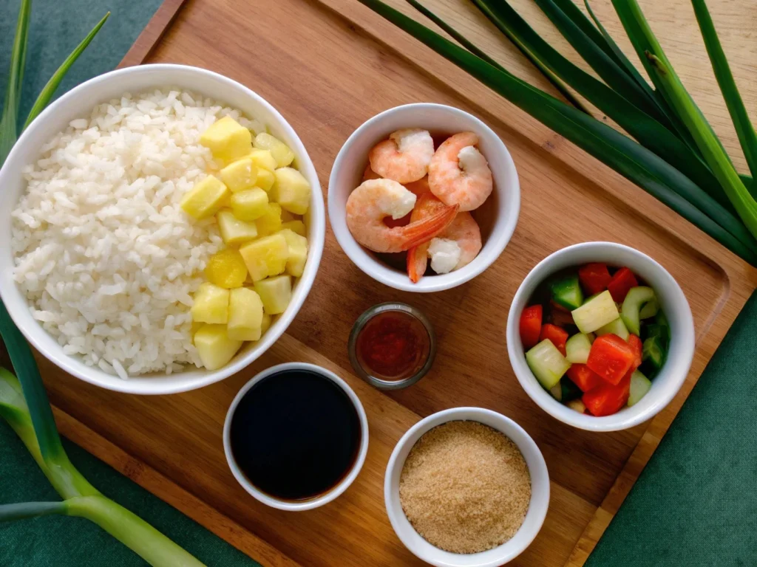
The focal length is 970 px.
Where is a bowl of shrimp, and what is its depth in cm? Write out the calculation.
Pixel: (423, 196)
Edges: (328, 212), (517, 181)
Span in pixels = √((517 - 328)² + (212 - 181)²) = 192 px
Physical span ≈ 9.9 cm
Depth = focal length × physical span / span in pixels = 970 × 9.9 / 192 = 50.0 cm
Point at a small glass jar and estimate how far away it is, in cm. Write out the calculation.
Pixel: (392, 345)
Edges: (357, 374), (426, 317)
Span in pixels = √((426 - 357)² + (374 - 317)²) = 89 px
Physical span ≈ 4.9 cm
Depth = focal length × physical span / span in pixels = 970 × 4.9 / 89 = 53.4 cm
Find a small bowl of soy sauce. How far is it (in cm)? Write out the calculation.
Pixel: (296, 436)
Edges: (275, 507), (317, 367)
Span in pixels = √((317 - 275)² + (507 - 367)²) = 146 px
Physical span ≈ 8.1 cm
Depth = focal length × physical span / span in pixels = 970 × 8.1 / 146 = 53.8 cm
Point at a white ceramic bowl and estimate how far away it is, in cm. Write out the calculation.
Pixel: (486, 214)
Edges: (332, 170), (519, 211)
Span in pixels = √((519 - 332)² + (211 - 170)²) = 191 px
Physical span ≈ 10.0 cm
Depth = focal length × physical span / span in pixels = 970 × 10.0 / 191 = 50.8 cm
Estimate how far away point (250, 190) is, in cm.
48.1
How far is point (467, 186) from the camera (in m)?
0.496
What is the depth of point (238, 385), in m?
0.541
